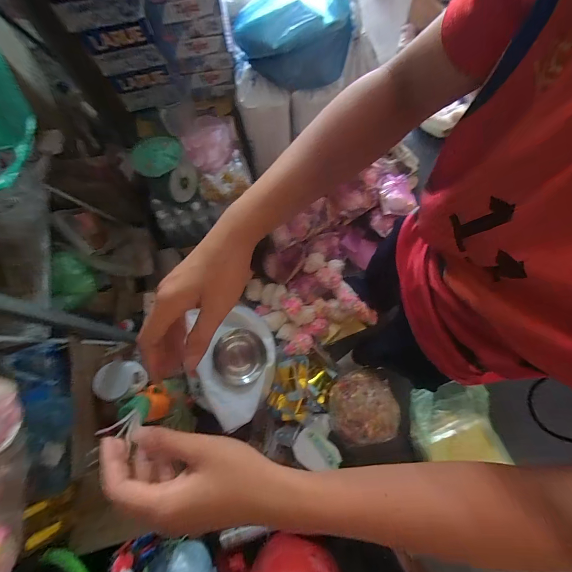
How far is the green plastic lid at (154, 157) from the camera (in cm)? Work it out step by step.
Endpoints: (130, 156), (183, 156)
Physical span ≈ 16.4 cm
Span in pixels = 183 - 130 = 53 px
Focal length ≈ 300 px
Distance from the camera = focal length * physical span / span in pixels = 300 * 16.4 / 53 = 92.8 cm
